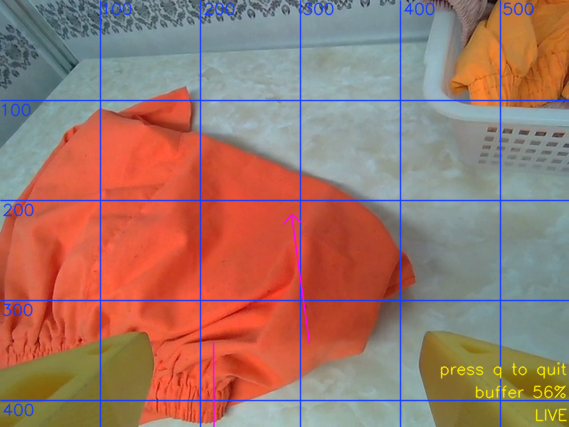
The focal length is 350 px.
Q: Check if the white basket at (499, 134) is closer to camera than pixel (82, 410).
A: No
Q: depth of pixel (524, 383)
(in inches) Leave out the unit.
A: 2.8
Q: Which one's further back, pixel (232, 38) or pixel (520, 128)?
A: pixel (232, 38)
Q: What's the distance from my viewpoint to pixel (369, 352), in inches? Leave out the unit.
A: 10.9
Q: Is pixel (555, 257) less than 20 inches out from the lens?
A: Yes
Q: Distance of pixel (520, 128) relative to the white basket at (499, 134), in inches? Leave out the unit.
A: 0.7
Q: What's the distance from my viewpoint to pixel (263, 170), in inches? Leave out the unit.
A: 14.8
